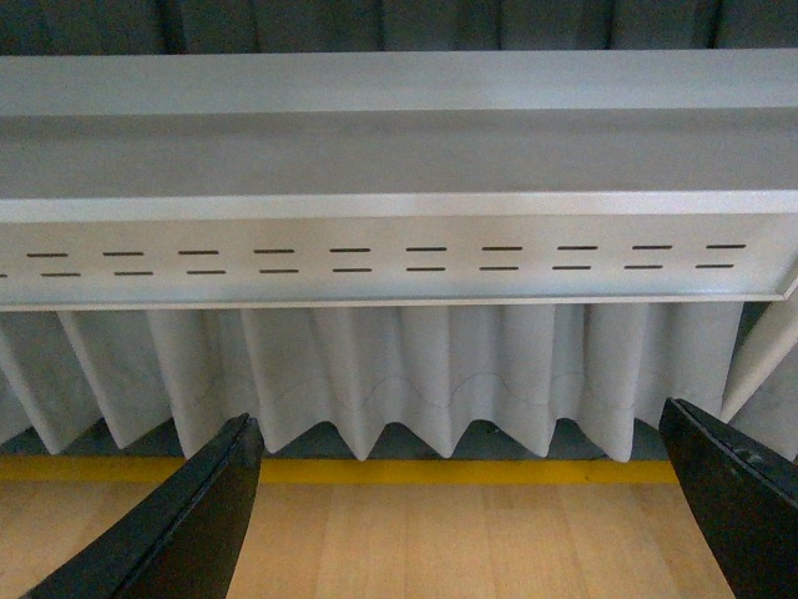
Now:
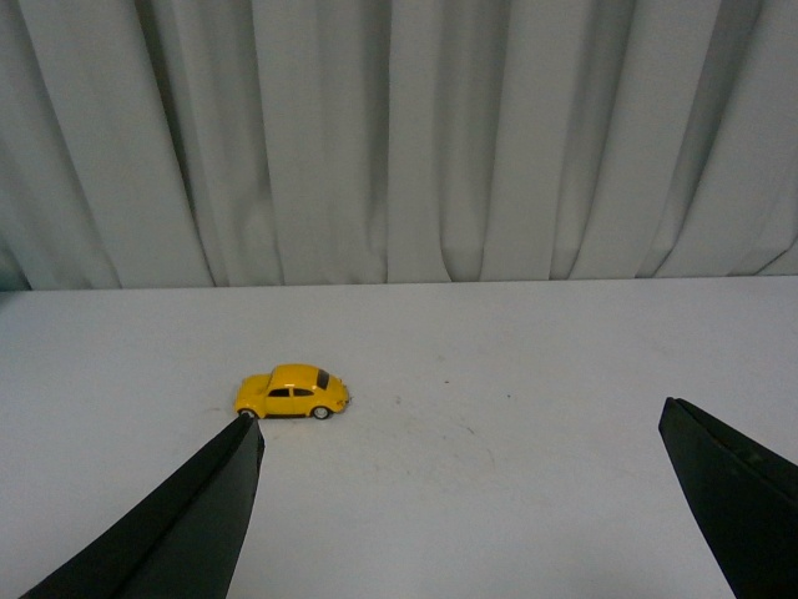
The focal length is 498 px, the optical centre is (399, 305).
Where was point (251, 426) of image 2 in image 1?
on the gripper
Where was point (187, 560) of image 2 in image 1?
on the gripper
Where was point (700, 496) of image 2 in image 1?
on the gripper
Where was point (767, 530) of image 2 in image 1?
on the gripper
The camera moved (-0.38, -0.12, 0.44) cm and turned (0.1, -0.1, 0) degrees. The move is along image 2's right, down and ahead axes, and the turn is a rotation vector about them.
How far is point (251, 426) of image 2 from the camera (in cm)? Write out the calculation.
Same point in image 1: it moves with the camera, so can't triangulate
Depth ≈ 9.6 cm
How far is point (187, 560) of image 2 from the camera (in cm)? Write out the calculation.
Same point in image 1: it moves with the camera, so can't triangulate
Depth ≈ 7.3 cm
